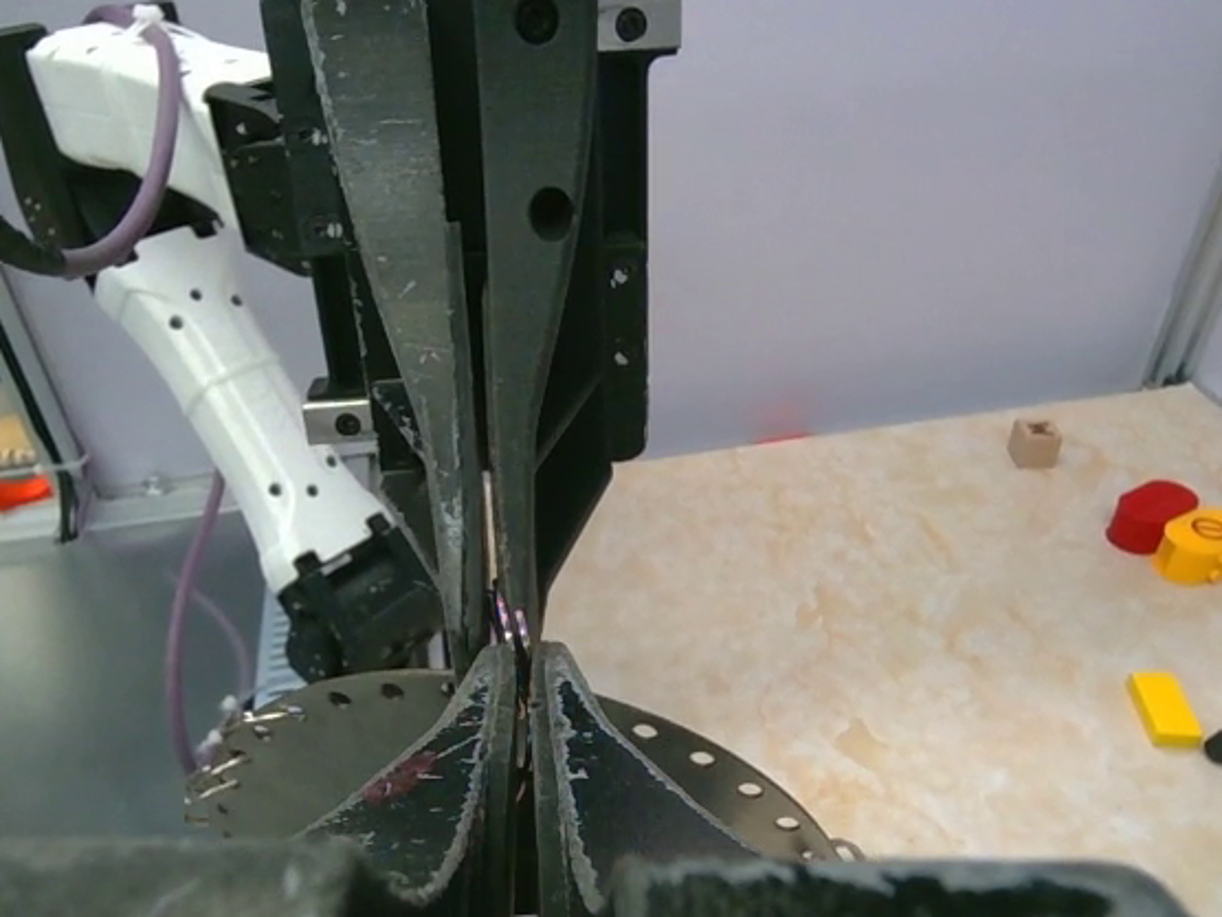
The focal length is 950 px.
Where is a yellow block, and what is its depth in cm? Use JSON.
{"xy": [1172, 726], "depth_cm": 56.8}
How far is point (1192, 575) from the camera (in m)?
0.669
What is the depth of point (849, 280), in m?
0.814
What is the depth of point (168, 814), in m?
0.567
